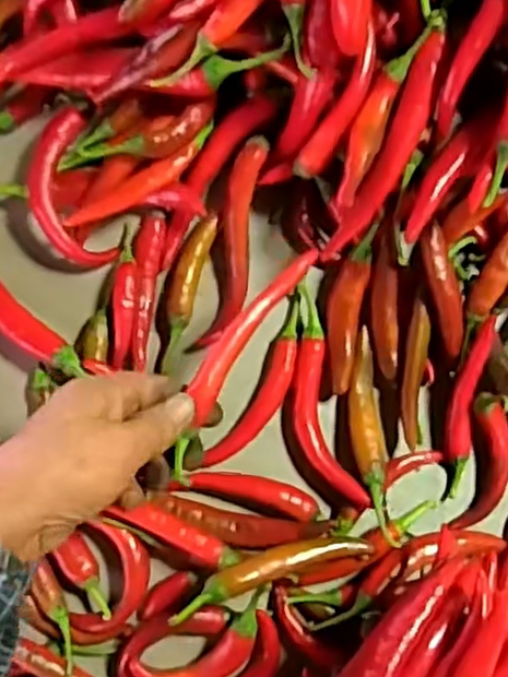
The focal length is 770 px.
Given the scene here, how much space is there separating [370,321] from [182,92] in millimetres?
168

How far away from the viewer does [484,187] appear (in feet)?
1.346

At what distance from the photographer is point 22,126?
0.504 m

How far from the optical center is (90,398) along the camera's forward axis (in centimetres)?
36.2

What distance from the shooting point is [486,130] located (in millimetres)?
428

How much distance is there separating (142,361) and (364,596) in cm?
19.2

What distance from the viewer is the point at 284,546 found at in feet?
1.444

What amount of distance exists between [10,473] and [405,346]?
24.2cm

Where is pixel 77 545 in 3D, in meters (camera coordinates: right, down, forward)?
(-0.106, 0.126, 0.459)

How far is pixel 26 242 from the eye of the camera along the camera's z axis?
1.621ft

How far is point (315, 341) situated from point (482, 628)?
192 millimetres

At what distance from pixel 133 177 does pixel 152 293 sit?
0.068 m

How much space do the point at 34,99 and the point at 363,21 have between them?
0.219 m

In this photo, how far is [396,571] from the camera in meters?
0.433

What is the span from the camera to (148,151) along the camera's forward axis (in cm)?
46.0

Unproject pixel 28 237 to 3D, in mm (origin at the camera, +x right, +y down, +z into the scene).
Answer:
(-138, -60, 495)

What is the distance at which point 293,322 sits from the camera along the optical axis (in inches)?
18.78

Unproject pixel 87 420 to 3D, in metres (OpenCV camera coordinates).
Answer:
(-0.074, 0.038, 0.348)
